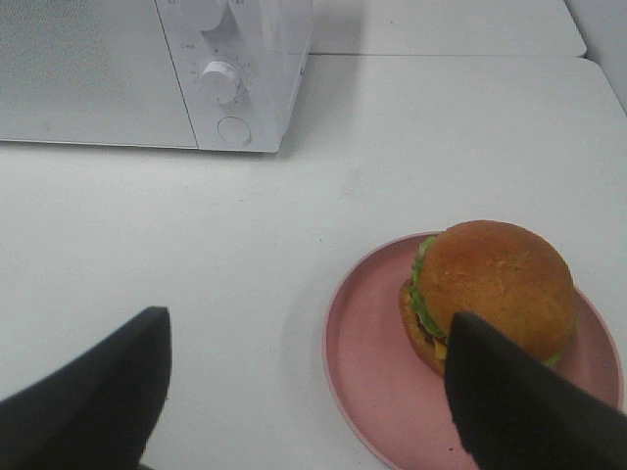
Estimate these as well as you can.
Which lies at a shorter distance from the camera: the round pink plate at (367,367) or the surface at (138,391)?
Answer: the surface at (138,391)
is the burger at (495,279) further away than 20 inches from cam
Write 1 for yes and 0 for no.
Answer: 0
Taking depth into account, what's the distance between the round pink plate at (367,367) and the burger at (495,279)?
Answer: 4.9 inches
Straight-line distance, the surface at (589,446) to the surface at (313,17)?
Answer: 28.0 inches
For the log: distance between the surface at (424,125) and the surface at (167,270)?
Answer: 13.1 inches
